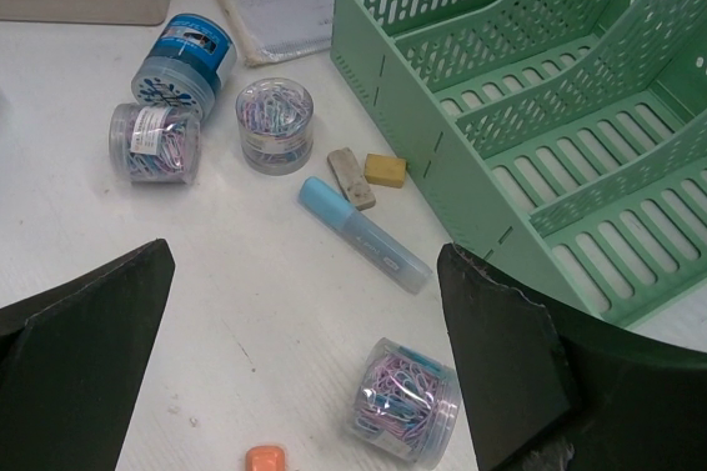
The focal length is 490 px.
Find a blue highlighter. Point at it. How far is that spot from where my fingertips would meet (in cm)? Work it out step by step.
Where the fingertips would meet: pixel (304, 255), depth ~ 14.9 cm
Blue highlighter: pixel (362, 235), depth ~ 36.1 cm
Ahead = object depth - fingertip depth = 36.1 - 14.9 = 21.2 cm
Right of the fingertips ~ 3.4 cm
Down from the fingertips ~ 0.9 cm
Total distance = sqrt(ahead**2 + right**2 + down**2) = sqrt(21.2**2 + 3.4**2 + 0.9**2) = 21.5 cm
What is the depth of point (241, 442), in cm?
30.4
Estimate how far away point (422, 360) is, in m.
0.294
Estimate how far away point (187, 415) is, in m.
0.310
